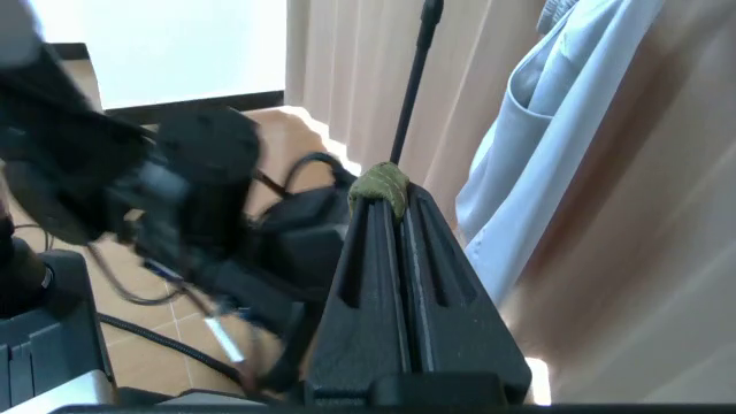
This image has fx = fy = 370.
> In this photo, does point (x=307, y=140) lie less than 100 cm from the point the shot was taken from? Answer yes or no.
No.
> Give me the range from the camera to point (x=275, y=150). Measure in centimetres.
Roughly 163.1 cm.
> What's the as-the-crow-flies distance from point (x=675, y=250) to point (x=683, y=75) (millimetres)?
Roughly 274 mm.
